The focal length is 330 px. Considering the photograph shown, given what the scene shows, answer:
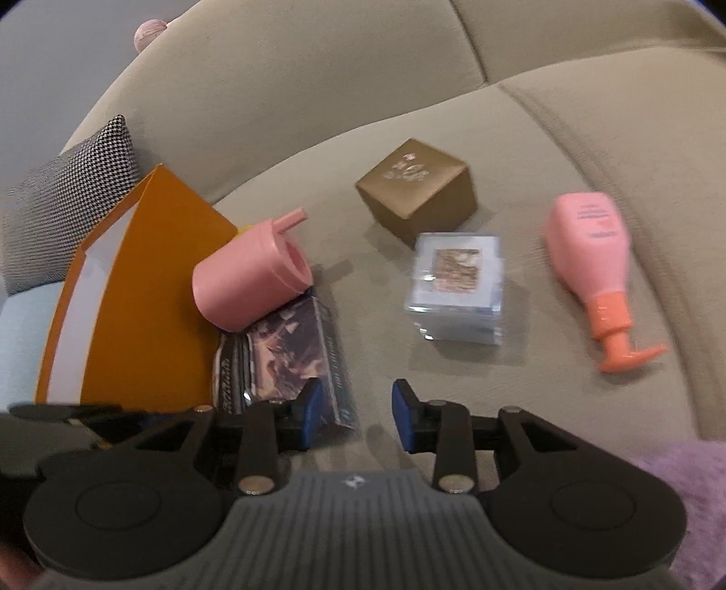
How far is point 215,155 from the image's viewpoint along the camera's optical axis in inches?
16.64

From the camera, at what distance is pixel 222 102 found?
1.226 feet

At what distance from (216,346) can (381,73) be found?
367 mm

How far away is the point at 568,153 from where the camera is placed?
220mm

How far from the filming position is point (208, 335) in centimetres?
27.1

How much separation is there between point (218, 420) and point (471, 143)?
0.30 meters

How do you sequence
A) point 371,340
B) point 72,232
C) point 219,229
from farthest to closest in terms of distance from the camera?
point 72,232
point 219,229
point 371,340

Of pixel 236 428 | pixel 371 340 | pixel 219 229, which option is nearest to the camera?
pixel 236 428

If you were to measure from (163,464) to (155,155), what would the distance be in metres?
0.53

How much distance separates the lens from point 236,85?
36.0 cm

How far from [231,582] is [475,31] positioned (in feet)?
1.62

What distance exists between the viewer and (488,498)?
52 millimetres

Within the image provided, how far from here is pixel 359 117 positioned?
390 millimetres

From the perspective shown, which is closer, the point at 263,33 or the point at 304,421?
the point at 304,421

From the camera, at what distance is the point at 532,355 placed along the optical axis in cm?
17.5

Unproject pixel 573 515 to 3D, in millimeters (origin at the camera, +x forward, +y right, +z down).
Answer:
(43, 38, 37)

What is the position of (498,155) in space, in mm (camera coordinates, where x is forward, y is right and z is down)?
(251, 119, -129)

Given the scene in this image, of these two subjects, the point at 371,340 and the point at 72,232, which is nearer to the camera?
the point at 371,340

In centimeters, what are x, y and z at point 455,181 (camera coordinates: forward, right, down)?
(19.6, 6.0, -7.9)

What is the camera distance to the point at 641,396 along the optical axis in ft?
0.44

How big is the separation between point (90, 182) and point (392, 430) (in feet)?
1.70

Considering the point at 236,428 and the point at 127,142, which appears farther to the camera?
the point at 127,142

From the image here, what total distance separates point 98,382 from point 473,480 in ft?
0.72
